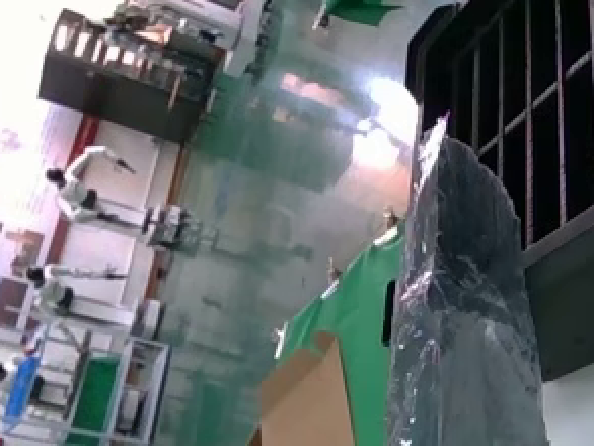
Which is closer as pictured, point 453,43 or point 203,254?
point 453,43

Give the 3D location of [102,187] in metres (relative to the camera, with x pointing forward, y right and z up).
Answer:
(8.373, -1.949, 0.344)

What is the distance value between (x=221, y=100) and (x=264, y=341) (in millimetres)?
4086

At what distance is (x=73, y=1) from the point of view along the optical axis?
8.742 meters

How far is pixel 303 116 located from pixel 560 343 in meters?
4.483

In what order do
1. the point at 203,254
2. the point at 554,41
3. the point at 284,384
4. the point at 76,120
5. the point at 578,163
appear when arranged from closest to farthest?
the point at 578,163
the point at 554,41
the point at 284,384
the point at 203,254
the point at 76,120

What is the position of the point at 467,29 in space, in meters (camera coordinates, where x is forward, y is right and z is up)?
(0.744, 0.160, 0.180)

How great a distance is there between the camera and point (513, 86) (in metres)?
0.659

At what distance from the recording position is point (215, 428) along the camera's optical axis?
15.449 feet

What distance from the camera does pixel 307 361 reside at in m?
1.303

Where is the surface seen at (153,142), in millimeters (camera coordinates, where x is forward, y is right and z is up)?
(8826, -1517, 842)

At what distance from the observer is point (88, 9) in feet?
28.918

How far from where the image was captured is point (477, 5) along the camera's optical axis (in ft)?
2.368

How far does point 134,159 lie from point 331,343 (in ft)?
25.095

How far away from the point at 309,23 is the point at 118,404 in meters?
3.248

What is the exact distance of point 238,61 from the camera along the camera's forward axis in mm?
6696

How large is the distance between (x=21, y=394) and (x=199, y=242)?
1.868m

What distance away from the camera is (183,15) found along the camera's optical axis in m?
6.497

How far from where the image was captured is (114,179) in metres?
8.439

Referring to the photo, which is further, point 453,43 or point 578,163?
point 453,43

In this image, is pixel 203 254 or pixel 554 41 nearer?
pixel 554 41

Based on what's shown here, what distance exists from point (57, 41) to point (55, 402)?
364.0 cm

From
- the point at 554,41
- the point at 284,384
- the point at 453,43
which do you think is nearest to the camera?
the point at 554,41
